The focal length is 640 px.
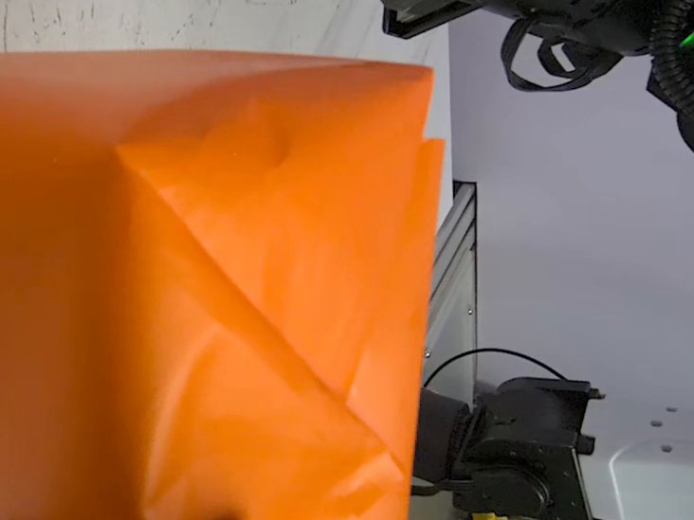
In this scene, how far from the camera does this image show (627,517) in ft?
1.55

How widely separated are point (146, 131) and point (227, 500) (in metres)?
0.05

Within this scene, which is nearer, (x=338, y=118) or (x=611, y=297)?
(x=338, y=118)

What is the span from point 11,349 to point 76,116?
0.092 feet

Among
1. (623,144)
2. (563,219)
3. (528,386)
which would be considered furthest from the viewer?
(563,219)

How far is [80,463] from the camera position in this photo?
0.230 feet

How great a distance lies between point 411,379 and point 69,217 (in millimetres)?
93

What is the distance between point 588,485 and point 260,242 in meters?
0.44

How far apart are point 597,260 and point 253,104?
2.487 feet

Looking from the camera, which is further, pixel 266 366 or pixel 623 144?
pixel 623 144

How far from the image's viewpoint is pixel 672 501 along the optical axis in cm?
45.8

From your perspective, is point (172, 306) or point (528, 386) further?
point (528, 386)

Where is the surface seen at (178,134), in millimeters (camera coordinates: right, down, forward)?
(-18, -13, 69)

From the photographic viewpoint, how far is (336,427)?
10.8 centimetres

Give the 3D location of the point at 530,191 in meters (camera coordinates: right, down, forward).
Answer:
(0.174, -0.070, 0.773)

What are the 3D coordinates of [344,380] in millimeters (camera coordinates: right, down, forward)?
(-2, 19, 114)

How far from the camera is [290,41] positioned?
364mm

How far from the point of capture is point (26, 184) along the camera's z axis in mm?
64

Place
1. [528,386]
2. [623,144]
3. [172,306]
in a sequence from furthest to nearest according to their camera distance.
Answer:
[623,144] → [528,386] → [172,306]

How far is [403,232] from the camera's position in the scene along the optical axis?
0.413 feet

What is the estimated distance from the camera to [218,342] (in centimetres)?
7.6

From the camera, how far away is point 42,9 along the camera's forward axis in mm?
195

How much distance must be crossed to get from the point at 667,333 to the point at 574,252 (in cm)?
11.8
